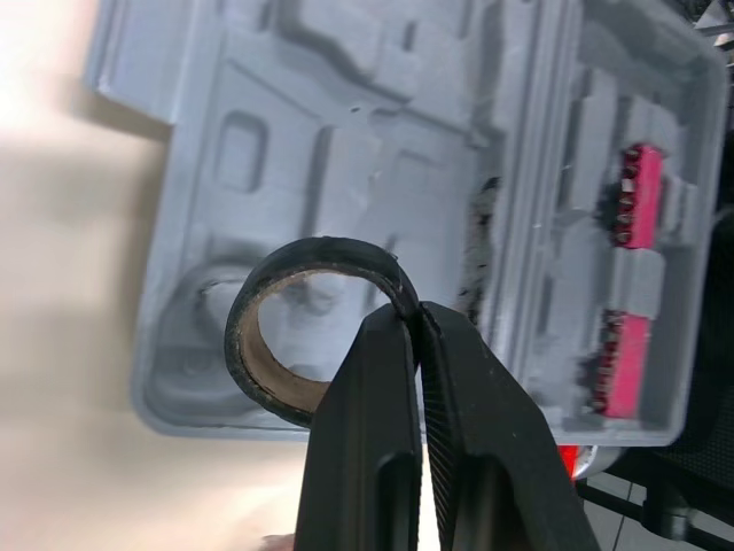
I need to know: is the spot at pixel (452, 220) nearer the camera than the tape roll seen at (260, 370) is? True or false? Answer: False
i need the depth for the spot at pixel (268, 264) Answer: 82 mm
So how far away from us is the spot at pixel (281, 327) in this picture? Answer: 139 mm
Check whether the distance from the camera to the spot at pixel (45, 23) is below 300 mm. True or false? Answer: True
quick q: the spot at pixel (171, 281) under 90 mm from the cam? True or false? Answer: False
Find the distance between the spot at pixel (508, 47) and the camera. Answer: 174 mm
